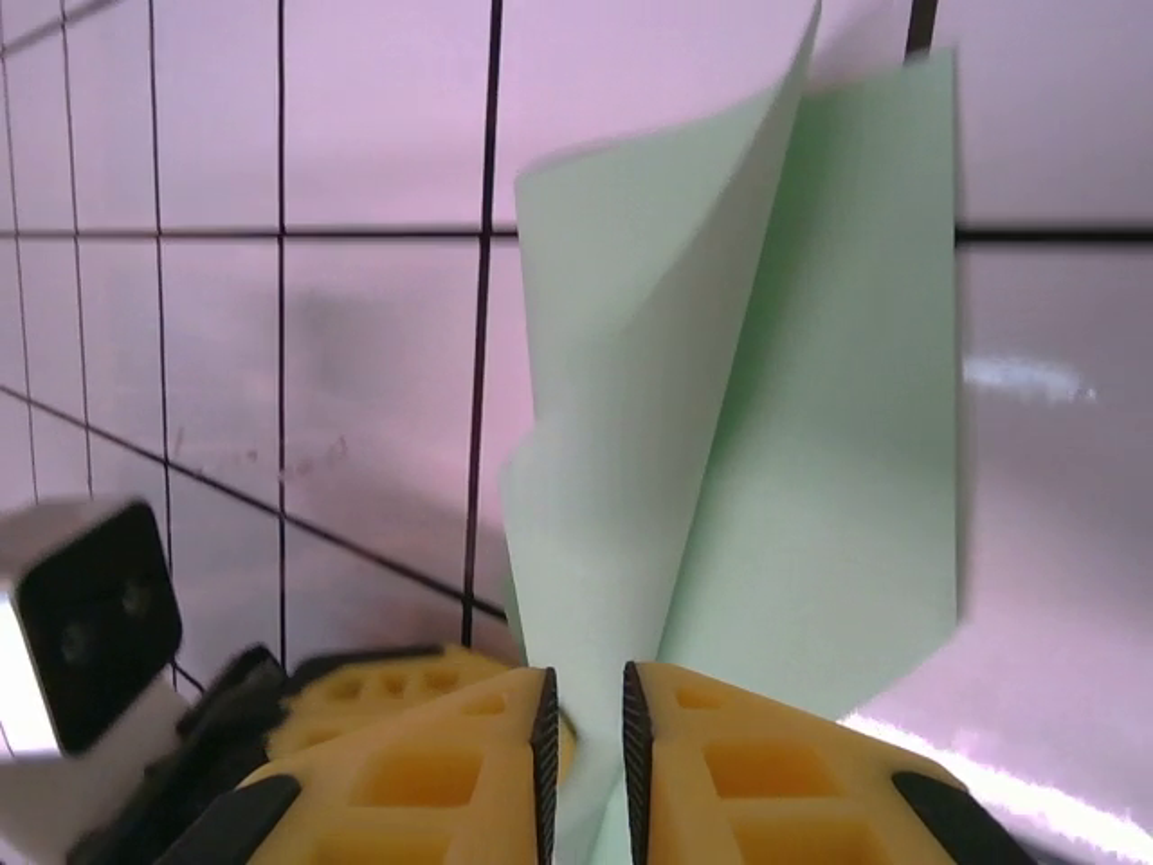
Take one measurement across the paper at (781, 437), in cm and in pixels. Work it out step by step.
Actual size ≈ 9.2 cm
Opposite edges: (528, 437), (953, 437)
Size in pixels = 953 − 528 = 425 px
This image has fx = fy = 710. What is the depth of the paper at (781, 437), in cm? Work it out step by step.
Distance = focal length × actual size ÷ size in pixels = 710 × 9.2 ÷ 425 = 15.4 cm
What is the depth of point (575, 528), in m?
0.163
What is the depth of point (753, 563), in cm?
14.6
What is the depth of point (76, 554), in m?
0.142
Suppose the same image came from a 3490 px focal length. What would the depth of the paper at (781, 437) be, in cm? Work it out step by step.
Distance = focal length × actual size ÷ size in pixels = 3490 × 9.2 ÷ 425 = 75.5 cm
